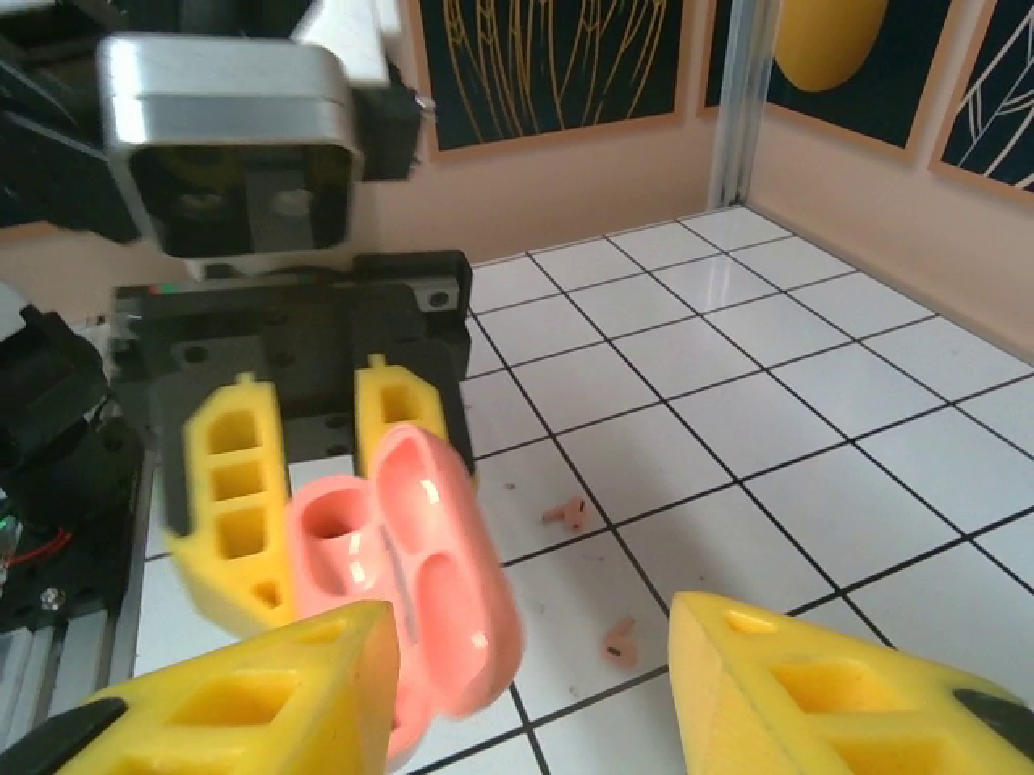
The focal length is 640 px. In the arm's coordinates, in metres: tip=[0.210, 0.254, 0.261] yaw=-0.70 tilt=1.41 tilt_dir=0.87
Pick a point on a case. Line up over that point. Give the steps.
Case: at (428, 598)
Going straight down, the gripper lands: below the image
Offset right in the image ≈ -0.019 m
Offset up in the image ≈ 0.022 m
Image right, in the arm's axes = (cos(yaw), sin(yaw)) = (cos(-0.70), sin(-0.70)) = (0.765, -0.644)
Image up, in the arm's axes = (-sin(yaw), cos(yaw)) = (0.644, 0.765)
Move = offset right · image right + offset up · image up = -0.019 · (0.765, -0.644) + 0.022 · (0.644, 0.765) = (0.000, 0.029) m
Target = tip + move = (0.210, 0.254) + (0.000, 0.029) = (0.210, 0.283) m
Length of the move = √(0.000² + 0.029²) = 0.029 m
Already lined up (within 0.02 m)? 0.029 ≥ 0.02, so no
